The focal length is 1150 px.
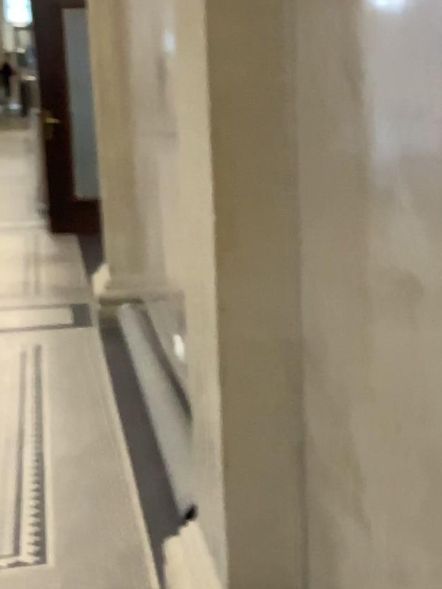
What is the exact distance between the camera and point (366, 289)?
1910 mm

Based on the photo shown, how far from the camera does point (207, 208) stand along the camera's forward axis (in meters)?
2.42

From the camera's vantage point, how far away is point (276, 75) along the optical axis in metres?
2.42

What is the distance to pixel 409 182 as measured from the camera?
1.66 metres

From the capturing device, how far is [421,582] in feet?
5.69

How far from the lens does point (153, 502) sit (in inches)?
158

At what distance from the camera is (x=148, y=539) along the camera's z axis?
3.69 m

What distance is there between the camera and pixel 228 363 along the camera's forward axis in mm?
2495

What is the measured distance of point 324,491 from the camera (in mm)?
2306
